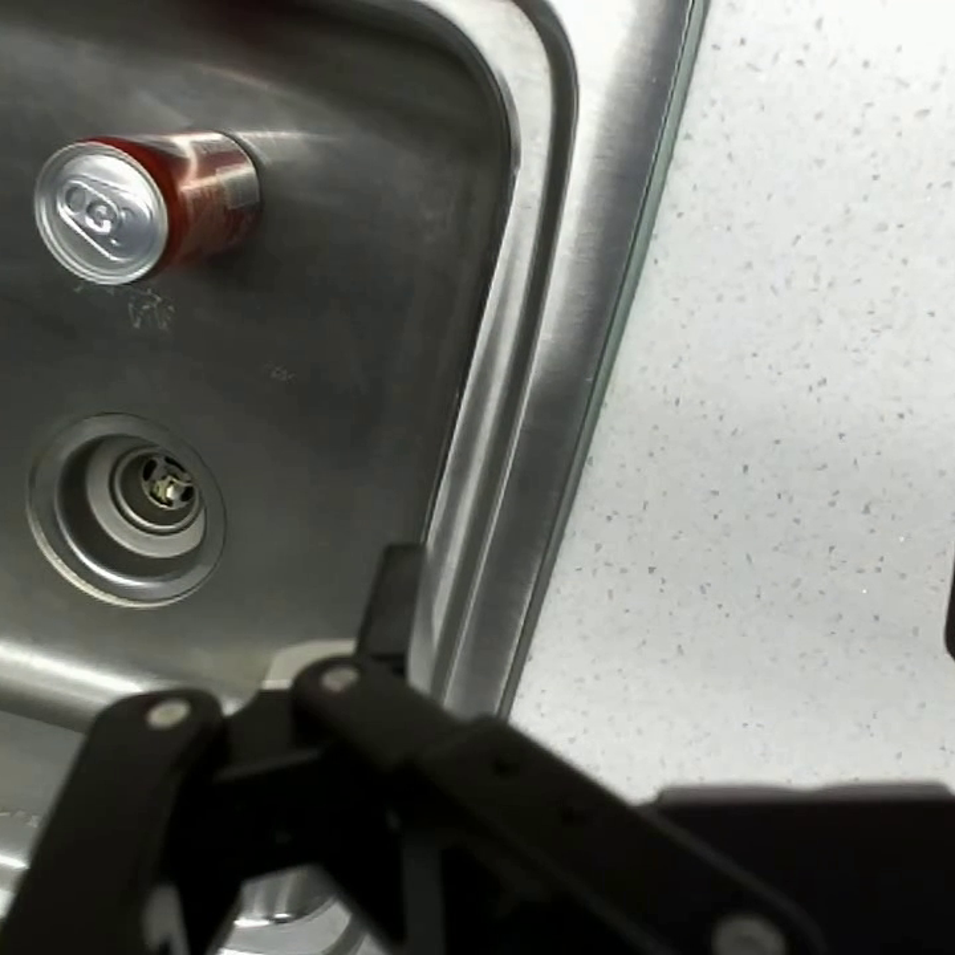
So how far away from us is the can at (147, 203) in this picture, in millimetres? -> 370 millimetres
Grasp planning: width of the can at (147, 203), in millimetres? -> 56 millimetres
